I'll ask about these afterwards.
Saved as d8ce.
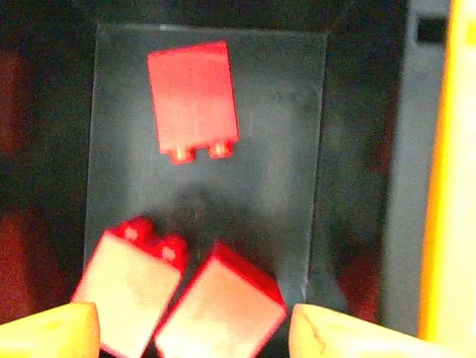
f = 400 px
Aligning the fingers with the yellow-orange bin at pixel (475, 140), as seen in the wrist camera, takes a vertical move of 4.1 cm up.
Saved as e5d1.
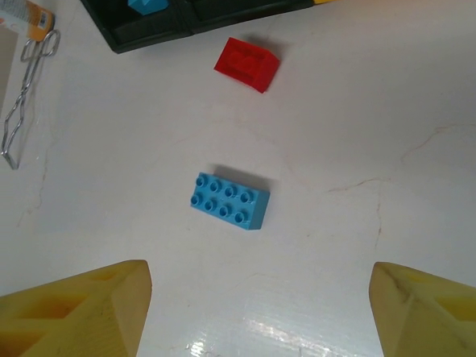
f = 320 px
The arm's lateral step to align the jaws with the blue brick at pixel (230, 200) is 2.3 cm left.
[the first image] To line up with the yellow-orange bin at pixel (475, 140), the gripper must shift right.
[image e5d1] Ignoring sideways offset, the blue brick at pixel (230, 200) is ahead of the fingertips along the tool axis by 14.6 cm.
